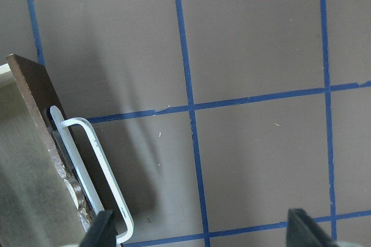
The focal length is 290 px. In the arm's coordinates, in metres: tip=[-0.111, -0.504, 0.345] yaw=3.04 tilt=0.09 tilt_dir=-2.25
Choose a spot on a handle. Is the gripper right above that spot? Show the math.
Handle: at (109, 172)
Where the gripper would land: (182, 143)
Offset right in the picture ~ -0.091 m
Offset up in the picture ~ -0.014 m
Picture right, in the arm's axes = (cos(yaw), sin(yaw)) = (cos(3.04), sin(3.04)) = (-0.995, 0.101)
Picture up, in the arm's axes = (-sin(yaw), cos(yaw)) = (-0.101, -0.995)
Move = offset right * picture right + offset up * picture up = -0.091 * (-0.995, 0.101) + (-0.014) * (-0.101, -0.995) = (0.092, 0.005) m
Goal = tip + move = (-0.111, -0.504) + (0.092, 0.005) = (-0.019, -0.499) m
Length of the move = sqrt(0.092**2 + 0.005**2) = 0.092 m
Lined up (within 0.02 m)? 0.092 >= 0.02, so no
